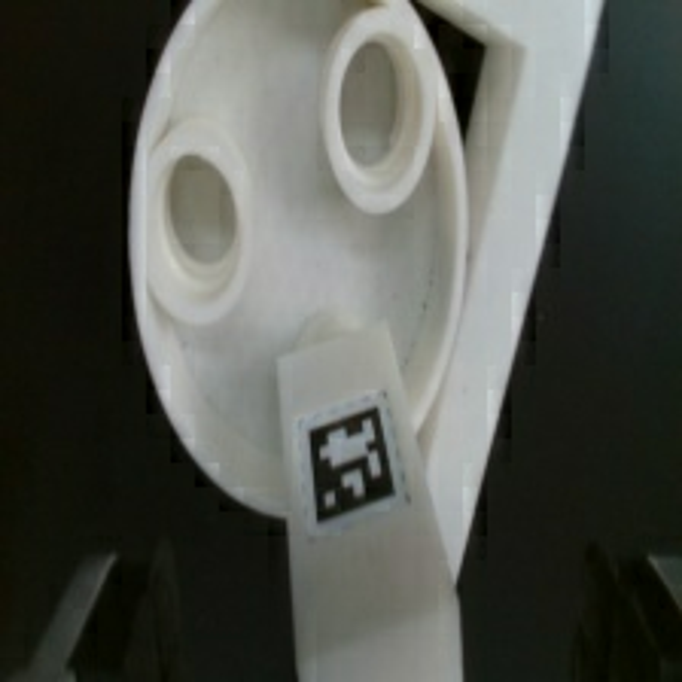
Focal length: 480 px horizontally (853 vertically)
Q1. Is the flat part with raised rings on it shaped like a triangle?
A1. No, it's round.

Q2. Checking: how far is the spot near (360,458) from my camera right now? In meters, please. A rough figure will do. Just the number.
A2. 0.13

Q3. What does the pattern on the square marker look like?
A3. It is a blocky pattern of light patches on a dark square, like a printed tag.

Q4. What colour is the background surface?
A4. Very dark, almost black

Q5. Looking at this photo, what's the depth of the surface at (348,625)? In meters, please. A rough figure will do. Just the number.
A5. 0.11

